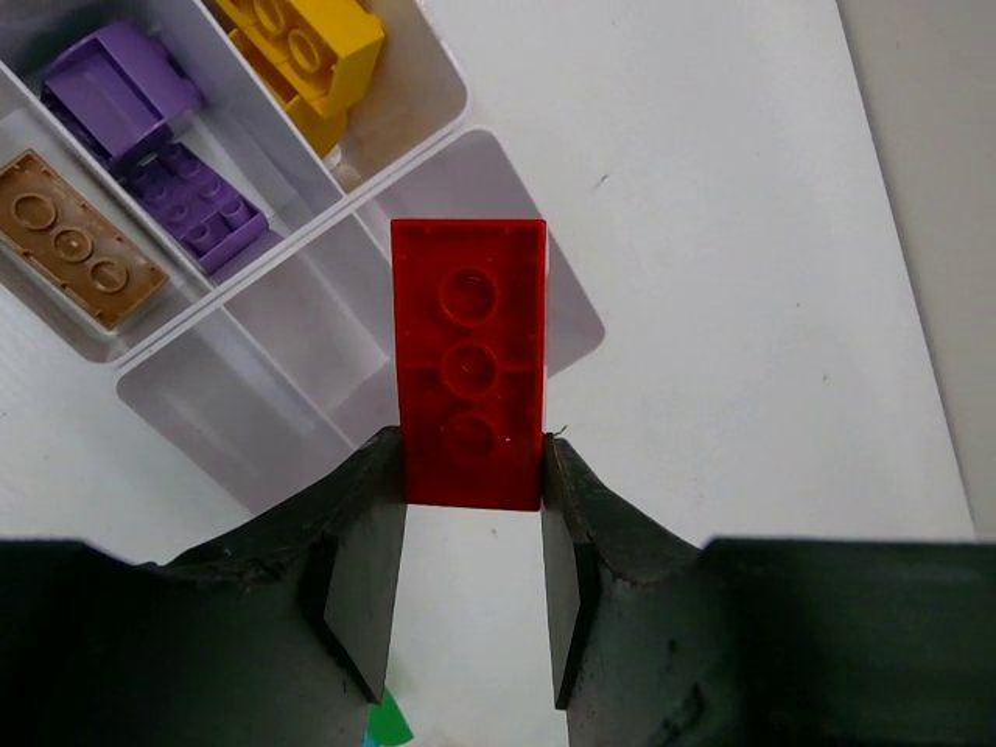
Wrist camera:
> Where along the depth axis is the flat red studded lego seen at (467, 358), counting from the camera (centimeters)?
Approx. 13.4 centimeters.
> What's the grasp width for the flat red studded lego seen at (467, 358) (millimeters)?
Approx. 33 millimeters.
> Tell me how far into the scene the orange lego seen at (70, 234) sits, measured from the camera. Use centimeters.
Approx. 23.4 centimeters.
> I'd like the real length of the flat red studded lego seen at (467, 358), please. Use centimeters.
Approx. 6.4 centimeters.
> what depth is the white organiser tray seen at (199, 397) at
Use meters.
Approx. 0.286 meters.
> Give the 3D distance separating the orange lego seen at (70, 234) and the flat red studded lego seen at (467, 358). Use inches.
Approx. 7.6 inches.
